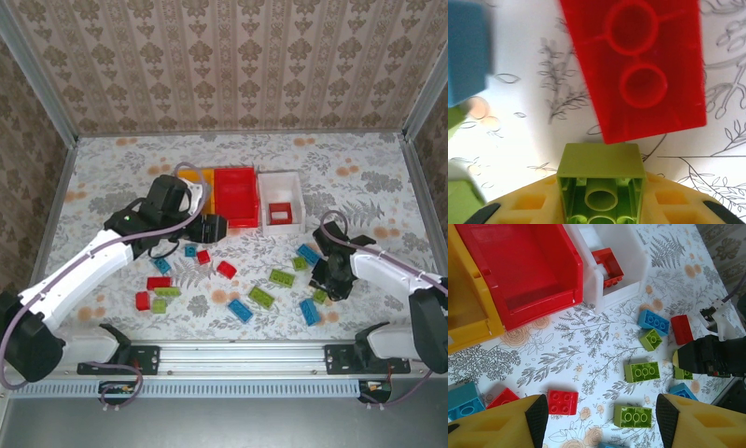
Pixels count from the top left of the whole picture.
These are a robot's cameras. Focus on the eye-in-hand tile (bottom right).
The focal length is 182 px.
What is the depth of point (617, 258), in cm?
34.9
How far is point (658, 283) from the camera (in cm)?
42.2
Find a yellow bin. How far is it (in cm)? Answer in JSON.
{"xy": [466, 303], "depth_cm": 24.0}
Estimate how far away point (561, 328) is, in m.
0.294
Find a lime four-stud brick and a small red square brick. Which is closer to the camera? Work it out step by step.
Lime four-stud brick: pixel (633, 416), depth ≈ 29.6 cm
Small red square brick: pixel (563, 402), depth ≈ 25.3 cm
Depths: 25.3 < 29.6
Closer to the camera: small red square brick
